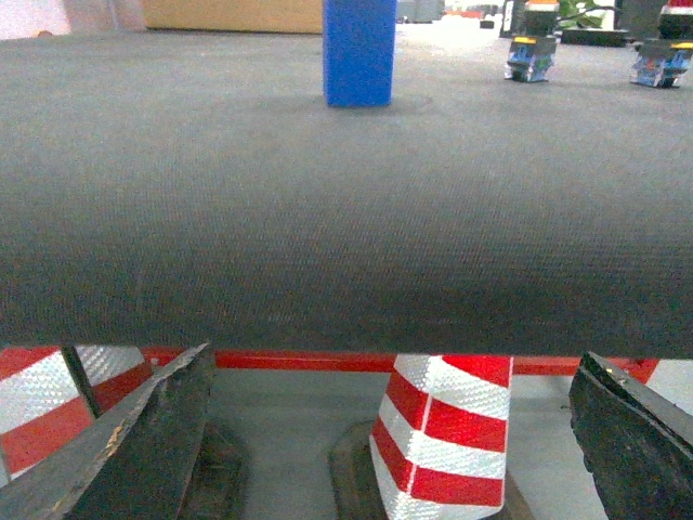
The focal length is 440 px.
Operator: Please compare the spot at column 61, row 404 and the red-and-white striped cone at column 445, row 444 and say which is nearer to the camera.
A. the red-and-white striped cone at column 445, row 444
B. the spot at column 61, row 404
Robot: B
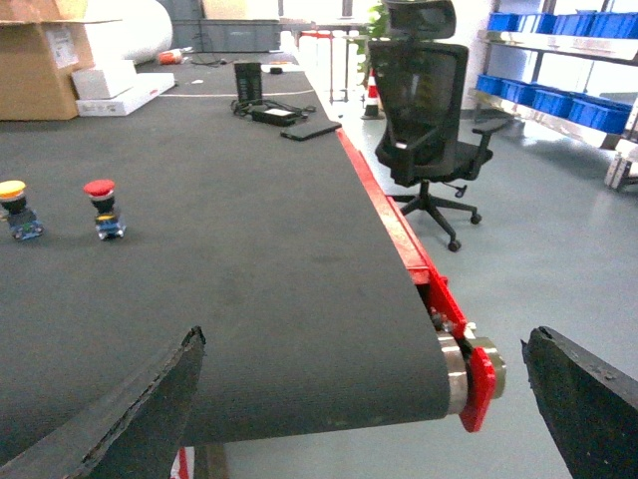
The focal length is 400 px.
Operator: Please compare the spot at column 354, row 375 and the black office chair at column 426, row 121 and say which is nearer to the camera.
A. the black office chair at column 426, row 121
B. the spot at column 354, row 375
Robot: B
